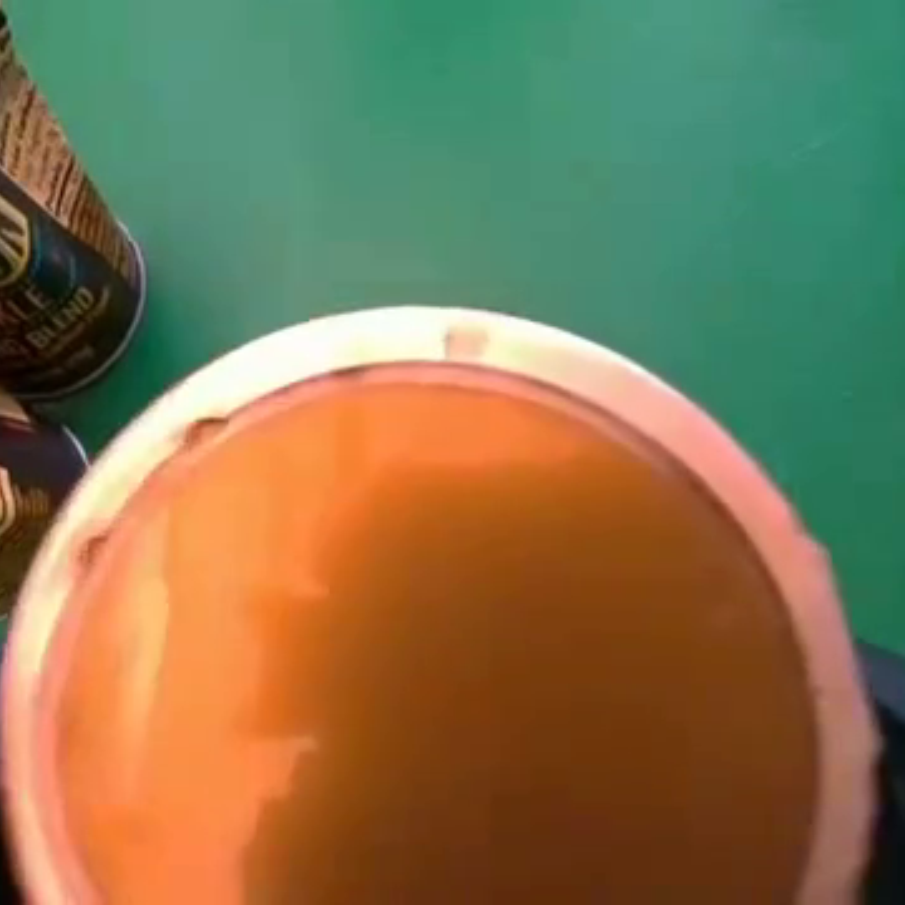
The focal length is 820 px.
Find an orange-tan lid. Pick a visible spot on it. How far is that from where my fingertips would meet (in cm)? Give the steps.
Where the fingertips would meet: pixel (412, 604), depth ≈ 11.0 cm
Orange-tan lid: pixel (436, 627), depth ≈ 6.5 cm
Ahead = object depth − fingertip depth = 6.5 − 11.0 = -4.5 cm
Right of the fingertips ≈ -0.2 cm
Down from the fingertips ≈ -0.6 cm
Total distance = √(ahead² + right² + down²) = √((-4.5)² + (-0.2)² + (-0.6)²) = 4.5 cm
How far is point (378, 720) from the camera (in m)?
0.065
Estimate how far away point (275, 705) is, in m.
0.065
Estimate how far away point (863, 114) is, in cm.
18.0
